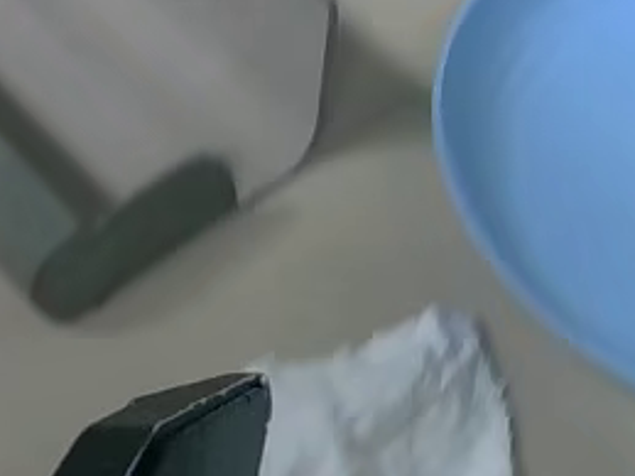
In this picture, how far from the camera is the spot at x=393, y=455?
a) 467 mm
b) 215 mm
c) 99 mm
b) 215 mm
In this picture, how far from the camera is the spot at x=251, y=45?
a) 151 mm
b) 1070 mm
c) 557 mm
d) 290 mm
d) 290 mm
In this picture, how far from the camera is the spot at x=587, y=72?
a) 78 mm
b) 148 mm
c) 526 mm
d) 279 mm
d) 279 mm
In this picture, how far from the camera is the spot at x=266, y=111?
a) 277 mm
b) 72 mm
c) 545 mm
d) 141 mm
a) 277 mm
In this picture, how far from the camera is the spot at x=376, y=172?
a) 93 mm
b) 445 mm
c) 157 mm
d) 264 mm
d) 264 mm
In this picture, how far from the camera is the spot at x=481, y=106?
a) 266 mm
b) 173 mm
a) 266 mm
